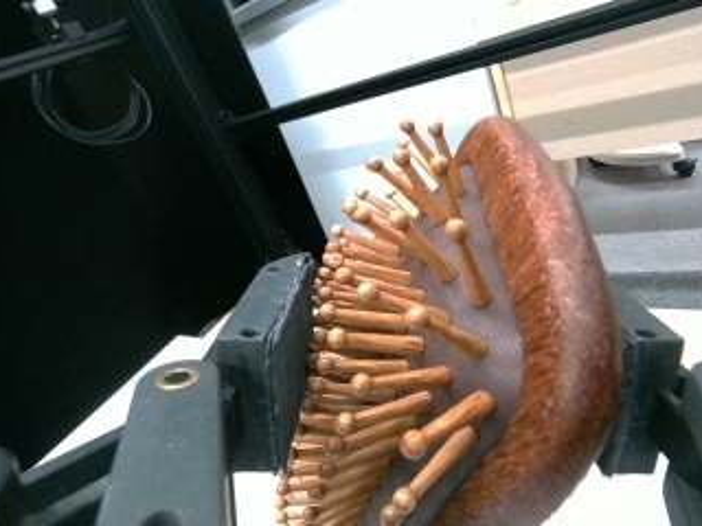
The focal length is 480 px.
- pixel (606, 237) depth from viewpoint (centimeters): 141
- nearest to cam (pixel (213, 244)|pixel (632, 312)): pixel (632, 312)
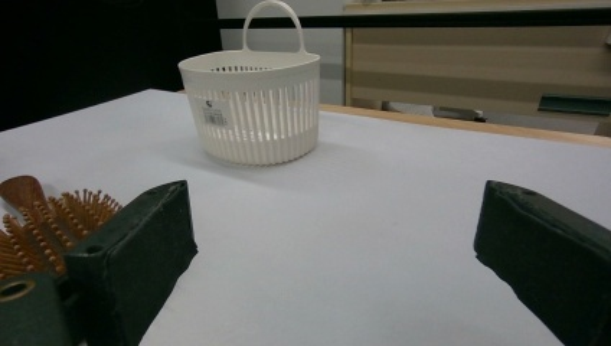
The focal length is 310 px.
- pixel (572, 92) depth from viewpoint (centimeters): 114
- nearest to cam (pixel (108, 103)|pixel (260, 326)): pixel (260, 326)
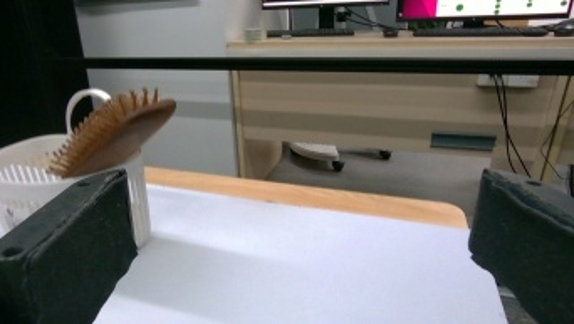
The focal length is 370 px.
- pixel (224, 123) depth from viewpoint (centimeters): 160
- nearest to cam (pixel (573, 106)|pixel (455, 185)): pixel (573, 106)
